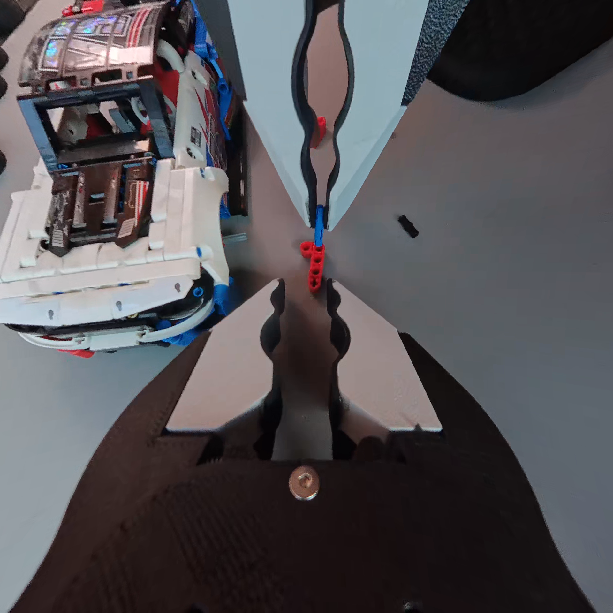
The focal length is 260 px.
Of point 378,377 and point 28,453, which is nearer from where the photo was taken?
point 378,377

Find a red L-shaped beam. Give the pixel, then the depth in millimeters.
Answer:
[313, 265], 157 millimeters

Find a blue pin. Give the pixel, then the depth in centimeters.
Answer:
(319, 222), 14.1 centimeters

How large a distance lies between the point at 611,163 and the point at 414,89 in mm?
184

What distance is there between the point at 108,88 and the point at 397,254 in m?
0.18

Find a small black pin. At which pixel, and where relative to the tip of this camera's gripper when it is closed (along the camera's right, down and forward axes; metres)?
[408, 226], offset (0.065, -0.036, 0.011)

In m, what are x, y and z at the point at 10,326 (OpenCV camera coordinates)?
(-0.143, 0.009, 0.124)

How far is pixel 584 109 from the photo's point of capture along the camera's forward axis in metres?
0.19

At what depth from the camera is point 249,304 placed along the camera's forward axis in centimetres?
11.0

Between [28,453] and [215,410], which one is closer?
[215,410]

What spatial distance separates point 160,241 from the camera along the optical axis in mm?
124

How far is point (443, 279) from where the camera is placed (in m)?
0.15

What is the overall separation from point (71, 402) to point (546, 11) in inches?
16.57

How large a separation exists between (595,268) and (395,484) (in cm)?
19.0

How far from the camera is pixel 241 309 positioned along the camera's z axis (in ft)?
0.35

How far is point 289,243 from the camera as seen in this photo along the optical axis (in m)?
0.17

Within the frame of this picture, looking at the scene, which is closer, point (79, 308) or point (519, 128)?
point (79, 308)

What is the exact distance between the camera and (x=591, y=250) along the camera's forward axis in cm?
15.3

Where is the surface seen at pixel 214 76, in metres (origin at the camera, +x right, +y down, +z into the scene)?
(-0.065, -0.162, 0.181)

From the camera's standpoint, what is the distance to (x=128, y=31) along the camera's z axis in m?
0.14

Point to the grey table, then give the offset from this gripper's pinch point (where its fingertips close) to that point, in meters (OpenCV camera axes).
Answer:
[497, 298], offset (0.111, 0.010, -0.003)
